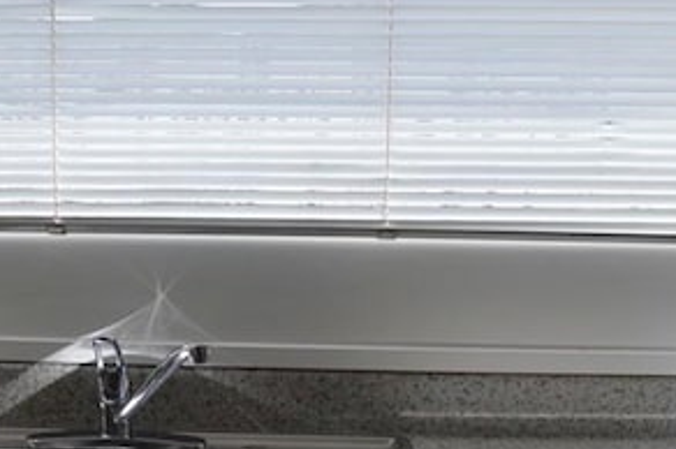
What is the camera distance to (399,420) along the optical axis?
6.13 ft

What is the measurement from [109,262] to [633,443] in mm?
902

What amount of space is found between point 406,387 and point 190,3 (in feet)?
2.36

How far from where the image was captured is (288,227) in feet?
6.06

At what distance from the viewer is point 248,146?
1.85 m

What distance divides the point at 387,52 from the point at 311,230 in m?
0.31

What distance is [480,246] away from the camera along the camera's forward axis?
1893mm

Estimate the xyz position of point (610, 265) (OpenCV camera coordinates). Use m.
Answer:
(0.44, 0.07, 1.91)

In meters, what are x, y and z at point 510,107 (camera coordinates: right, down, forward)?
(0.28, -0.19, 1.87)

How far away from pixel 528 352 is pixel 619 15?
56 cm

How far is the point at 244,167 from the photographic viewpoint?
6.08ft

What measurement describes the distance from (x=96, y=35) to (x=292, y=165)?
1.27 feet

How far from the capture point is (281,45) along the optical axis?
1.85 m

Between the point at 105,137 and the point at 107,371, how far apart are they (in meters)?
0.39

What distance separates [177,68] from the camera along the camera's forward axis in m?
1.84

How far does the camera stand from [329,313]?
6.18 feet

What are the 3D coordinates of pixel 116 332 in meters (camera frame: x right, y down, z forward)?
(-0.37, 0.18, 1.86)

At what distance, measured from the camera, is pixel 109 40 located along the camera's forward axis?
1835mm
